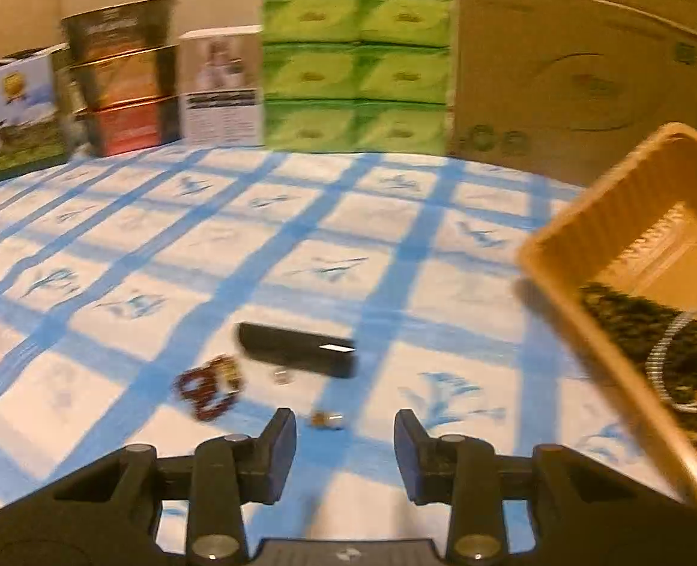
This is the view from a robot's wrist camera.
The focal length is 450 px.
Camera-wise, the point at (x=600, y=443) or the point at (x=217, y=511), which is closer? The point at (x=217, y=511).
What's the distance between the point at (x=518, y=468) and the point at (x=514, y=110) (millimeters)? Approximately 568 mm.
Find the depth of the point at (x=93, y=429). Report lengths in millimeters. Approximately 223 mm.
